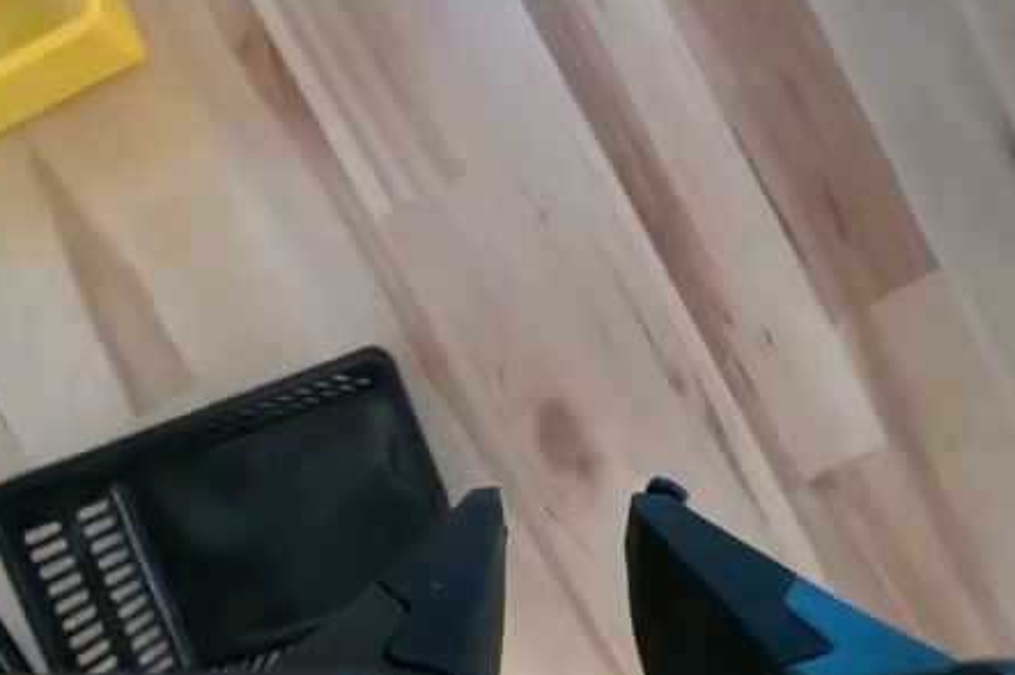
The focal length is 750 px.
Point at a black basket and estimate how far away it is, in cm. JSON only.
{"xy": [200, 536], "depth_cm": 30.4}
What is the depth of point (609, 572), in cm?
29.2
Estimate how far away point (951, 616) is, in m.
0.29
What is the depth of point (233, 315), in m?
0.29
